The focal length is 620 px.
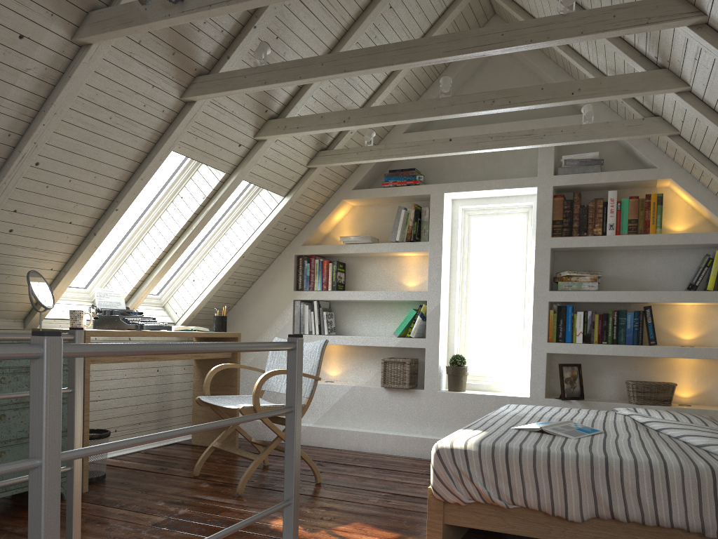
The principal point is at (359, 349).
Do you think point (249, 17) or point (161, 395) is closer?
point (249, 17)

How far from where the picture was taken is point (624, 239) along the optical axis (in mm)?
3668

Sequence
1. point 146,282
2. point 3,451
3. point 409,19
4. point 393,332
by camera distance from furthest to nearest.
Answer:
point 393,332, point 146,282, point 409,19, point 3,451

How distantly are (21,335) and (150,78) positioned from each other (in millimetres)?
1396

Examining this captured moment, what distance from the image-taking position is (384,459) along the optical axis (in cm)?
407

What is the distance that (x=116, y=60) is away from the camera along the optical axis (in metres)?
2.45

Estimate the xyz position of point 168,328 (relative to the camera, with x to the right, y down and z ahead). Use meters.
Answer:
(-1.11, -0.13, 3.59)

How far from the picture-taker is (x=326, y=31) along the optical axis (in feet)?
10.1

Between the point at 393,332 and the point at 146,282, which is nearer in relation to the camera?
the point at 146,282

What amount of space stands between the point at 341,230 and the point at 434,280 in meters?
0.92

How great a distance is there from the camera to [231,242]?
166 inches

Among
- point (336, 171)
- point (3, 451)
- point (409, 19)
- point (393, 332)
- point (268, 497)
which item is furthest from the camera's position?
point (393, 332)

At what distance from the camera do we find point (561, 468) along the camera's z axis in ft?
6.70

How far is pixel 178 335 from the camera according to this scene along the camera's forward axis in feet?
12.0

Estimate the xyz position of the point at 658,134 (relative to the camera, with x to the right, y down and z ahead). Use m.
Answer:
(1.51, -1.09, 3.12)

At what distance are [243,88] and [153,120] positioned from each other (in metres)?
0.47

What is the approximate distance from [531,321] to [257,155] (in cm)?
203

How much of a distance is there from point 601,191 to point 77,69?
9.97 ft

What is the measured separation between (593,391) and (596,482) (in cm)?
209

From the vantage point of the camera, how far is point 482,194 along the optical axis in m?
4.10

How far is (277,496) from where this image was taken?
3.09 m

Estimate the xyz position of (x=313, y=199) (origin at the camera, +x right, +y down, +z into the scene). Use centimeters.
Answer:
(-32, -105, 431)
